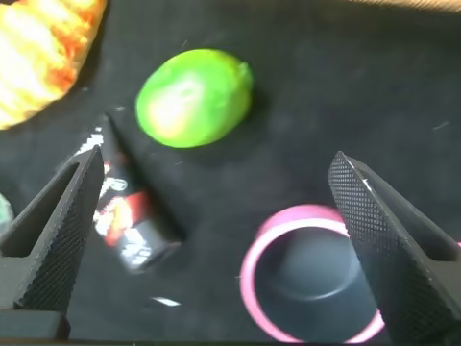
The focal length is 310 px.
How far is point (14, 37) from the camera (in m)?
0.233
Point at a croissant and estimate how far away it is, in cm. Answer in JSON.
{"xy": [42, 35], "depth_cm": 23.4}
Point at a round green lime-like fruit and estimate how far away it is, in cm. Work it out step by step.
Location: (193, 97)
Edge pixels: (137, 98), (250, 98)
Span in the image = 250 − 137 = 113 px
Real span ≈ 7.5 cm
Depth = focal length × real span ÷ span in the image = 310 × 7.5 ÷ 113 = 20.6 cm
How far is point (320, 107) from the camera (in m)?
0.225
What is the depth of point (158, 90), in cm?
19.9
